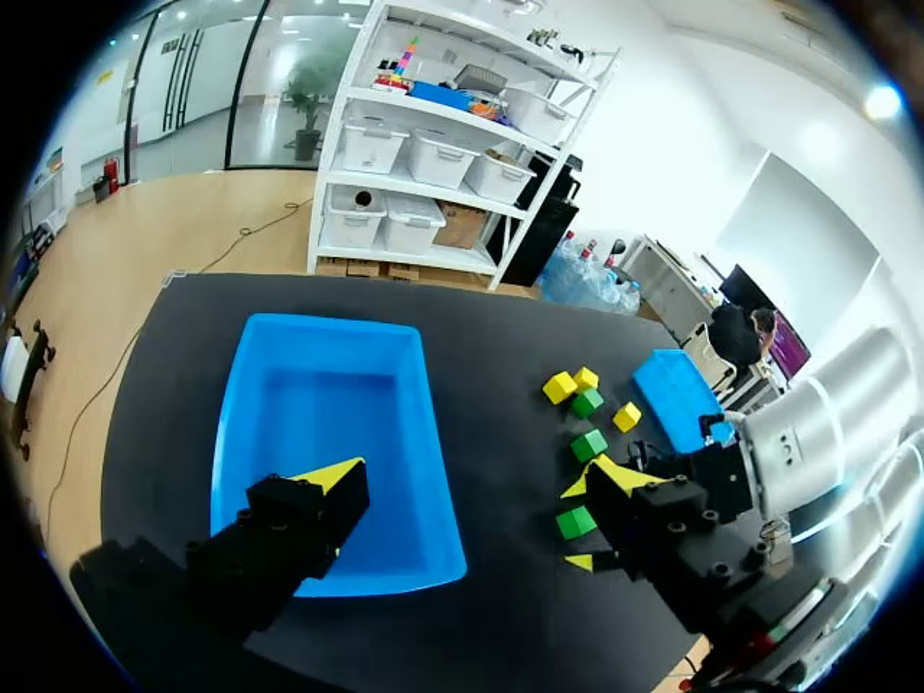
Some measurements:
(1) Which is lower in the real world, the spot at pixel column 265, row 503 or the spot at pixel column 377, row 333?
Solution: spot at pixel column 377, row 333
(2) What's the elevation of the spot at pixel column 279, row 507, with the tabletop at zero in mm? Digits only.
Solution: 195
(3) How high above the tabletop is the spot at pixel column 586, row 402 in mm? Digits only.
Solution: 23
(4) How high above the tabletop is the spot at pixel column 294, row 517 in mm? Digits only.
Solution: 194
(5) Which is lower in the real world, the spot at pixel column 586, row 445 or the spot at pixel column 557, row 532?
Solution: spot at pixel column 557, row 532
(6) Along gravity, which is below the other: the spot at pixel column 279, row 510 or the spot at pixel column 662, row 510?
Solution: spot at pixel column 279, row 510
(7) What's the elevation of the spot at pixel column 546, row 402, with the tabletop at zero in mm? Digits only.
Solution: 0
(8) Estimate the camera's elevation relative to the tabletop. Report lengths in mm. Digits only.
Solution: 279
